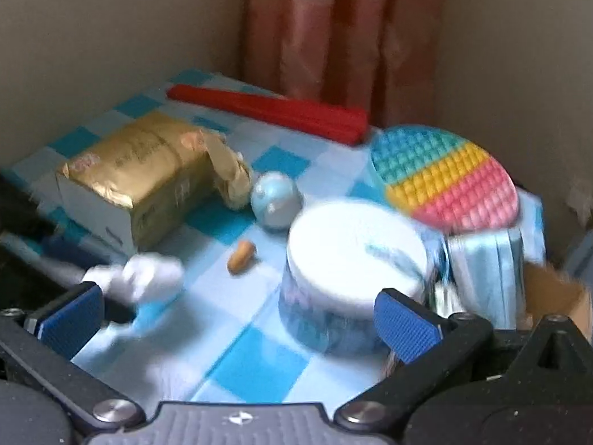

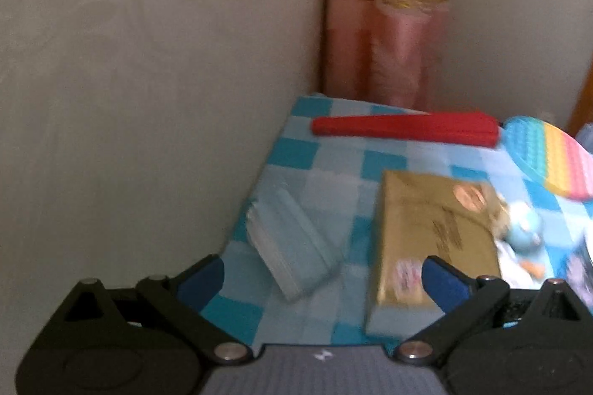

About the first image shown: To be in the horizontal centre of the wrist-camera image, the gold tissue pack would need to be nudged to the right.
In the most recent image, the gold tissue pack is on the right.
